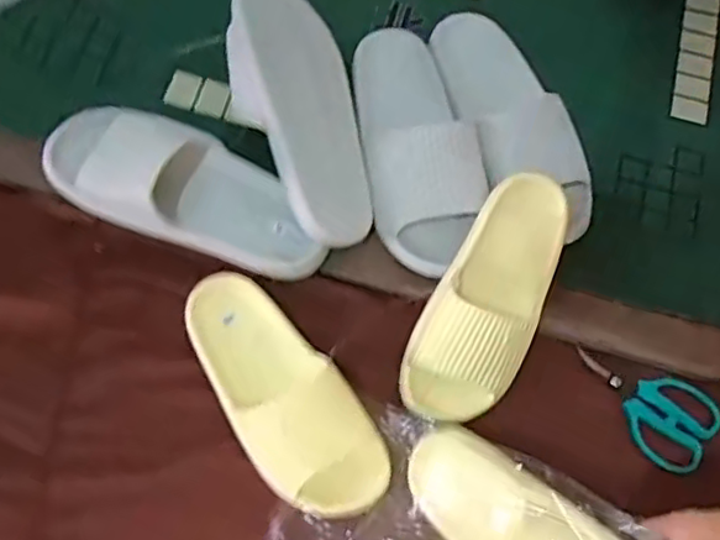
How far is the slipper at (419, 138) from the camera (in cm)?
70.0
